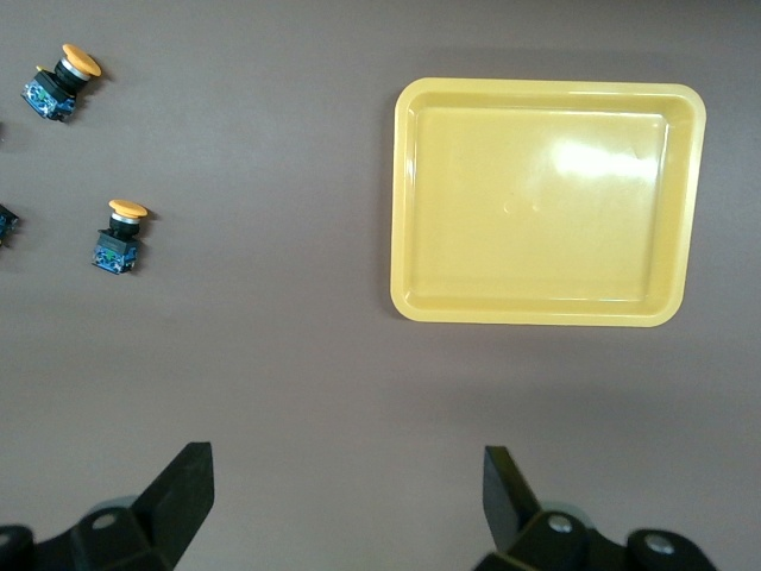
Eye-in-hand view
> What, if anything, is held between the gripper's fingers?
The gripper isn't holding anything.
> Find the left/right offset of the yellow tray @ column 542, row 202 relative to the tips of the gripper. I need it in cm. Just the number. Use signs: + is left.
-19.9
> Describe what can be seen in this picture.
An empty yellow tray lies on a plain grey surface, with small blue-and-black parts topped with orange discs on the left and two black gripper fingers at the bottom.
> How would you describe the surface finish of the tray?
Smooth and glossy
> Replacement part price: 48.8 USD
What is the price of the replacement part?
48.8 USD
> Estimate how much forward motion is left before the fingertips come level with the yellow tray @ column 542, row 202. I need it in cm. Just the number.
38.2
